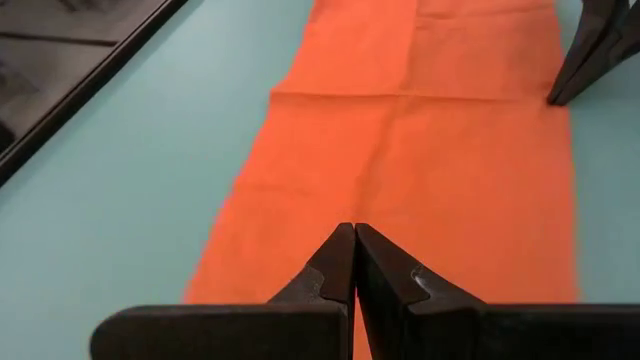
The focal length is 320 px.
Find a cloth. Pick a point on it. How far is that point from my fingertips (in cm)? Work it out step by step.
Where the fingertips would meet: at (352, 239), depth ≈ 11.0 cm
Cloth: at (412, 144), depth ≈ 26.1 cm
Ahead = object depth - fingertip depth = 26.1 - 11.0 = 15.1 cm
Right of the fingertips ≈ 6.2 cm
Down from the fingertips ≈ -5.0 cm
Distance = √(ahead² + right² + down²) = √(15.1² + 6.2² + (-5.0)²) = 17.1 cm
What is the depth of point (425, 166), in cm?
24.8
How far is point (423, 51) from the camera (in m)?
0.317
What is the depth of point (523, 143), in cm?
23.8
